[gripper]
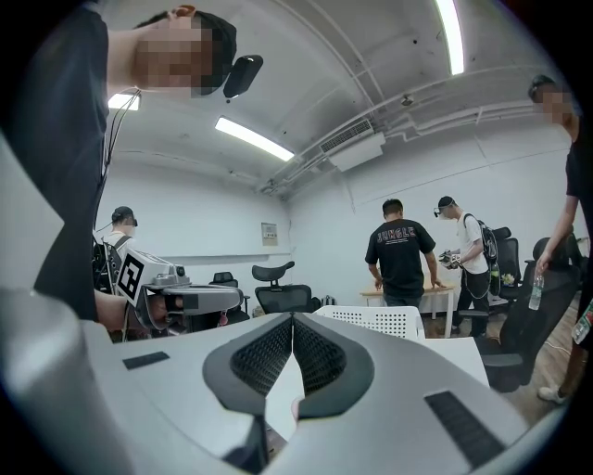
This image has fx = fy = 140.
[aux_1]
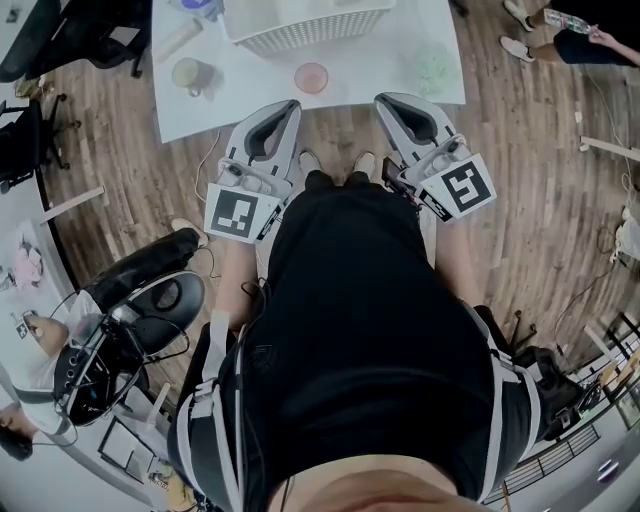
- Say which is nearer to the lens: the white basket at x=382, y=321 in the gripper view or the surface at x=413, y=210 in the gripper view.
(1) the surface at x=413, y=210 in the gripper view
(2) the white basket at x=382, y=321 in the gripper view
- (2) the white basket at x=382, y=321 in the gripper view
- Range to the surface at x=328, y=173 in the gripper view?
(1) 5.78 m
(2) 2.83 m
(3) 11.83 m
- (2) 2.83 m
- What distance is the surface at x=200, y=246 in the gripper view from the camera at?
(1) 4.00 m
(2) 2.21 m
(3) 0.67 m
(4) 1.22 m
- (2) 2.21 m
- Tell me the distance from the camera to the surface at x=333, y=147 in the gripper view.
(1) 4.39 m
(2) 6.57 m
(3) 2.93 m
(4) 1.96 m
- (4) 1.96 m
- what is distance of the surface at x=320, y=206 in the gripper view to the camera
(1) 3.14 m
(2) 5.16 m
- (1) 3.14 m
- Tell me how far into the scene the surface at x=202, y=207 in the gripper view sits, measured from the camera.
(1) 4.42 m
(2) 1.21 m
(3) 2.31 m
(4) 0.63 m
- (3) 2.31 m
